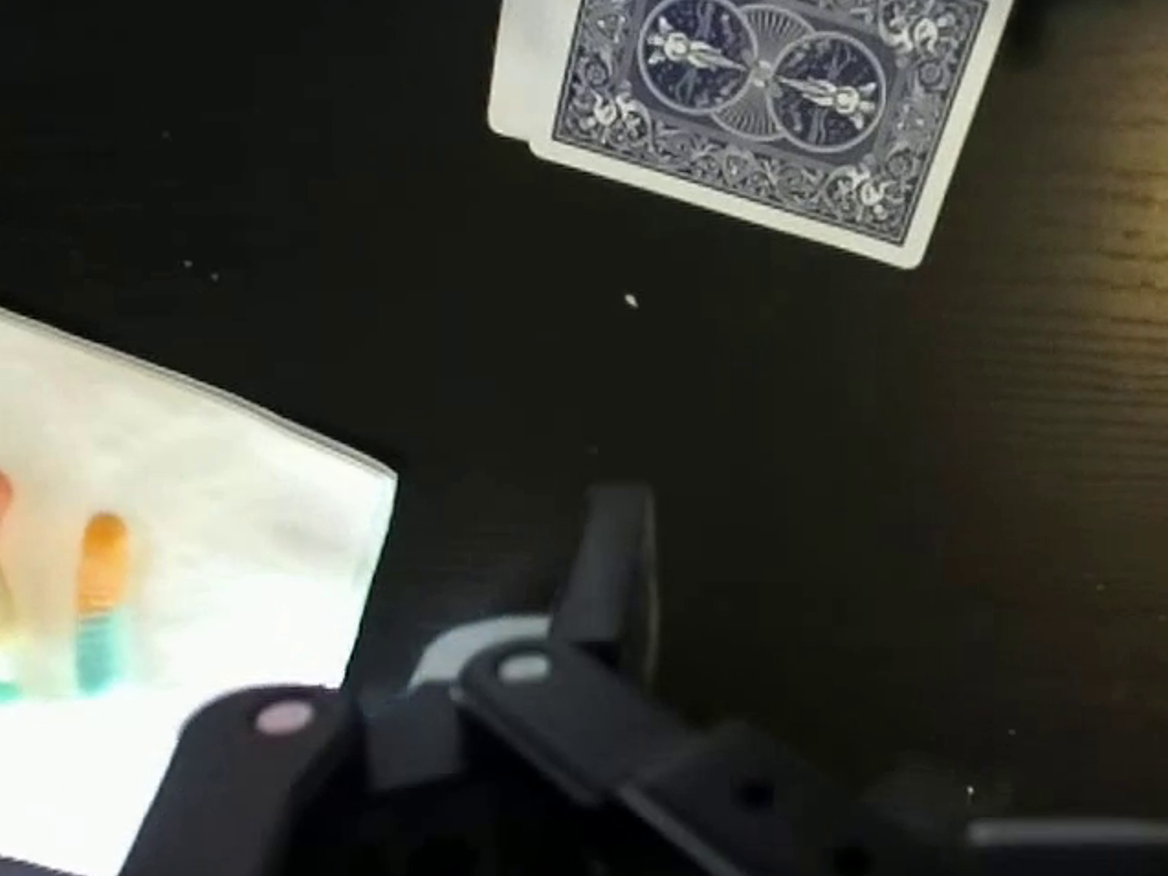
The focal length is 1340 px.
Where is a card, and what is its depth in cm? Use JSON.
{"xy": [763, 81], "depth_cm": 28.4}
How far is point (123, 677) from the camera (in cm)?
36.3
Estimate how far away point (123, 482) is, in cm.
33.9
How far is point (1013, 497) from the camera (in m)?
0.317
